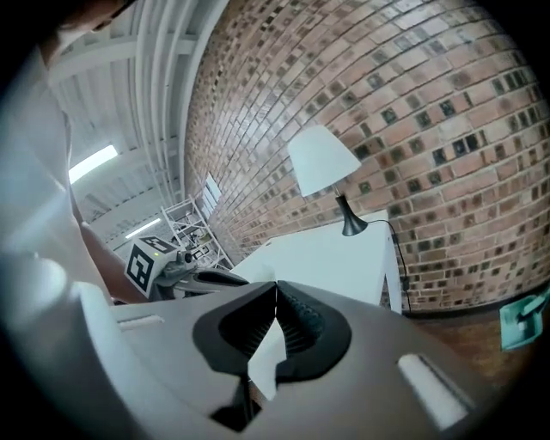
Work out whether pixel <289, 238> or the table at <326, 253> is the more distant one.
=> pixel <289, 238>
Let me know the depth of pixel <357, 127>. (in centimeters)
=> approx. 35.2 cm
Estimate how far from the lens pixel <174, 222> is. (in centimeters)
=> approx. 204.7 cm
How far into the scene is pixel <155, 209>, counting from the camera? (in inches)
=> approx. 123.5 in
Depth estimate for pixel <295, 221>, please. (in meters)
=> approx. 0.773 m
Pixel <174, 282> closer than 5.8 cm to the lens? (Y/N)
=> N
